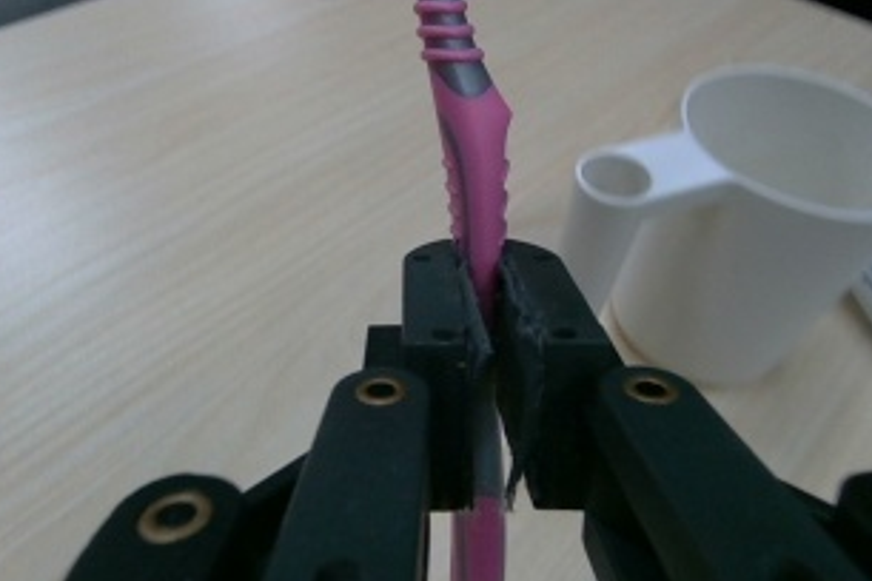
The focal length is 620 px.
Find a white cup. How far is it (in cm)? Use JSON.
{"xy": [770, 212], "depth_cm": 17.2}
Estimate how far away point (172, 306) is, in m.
0.256
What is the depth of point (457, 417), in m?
0.076
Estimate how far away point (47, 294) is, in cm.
25.7
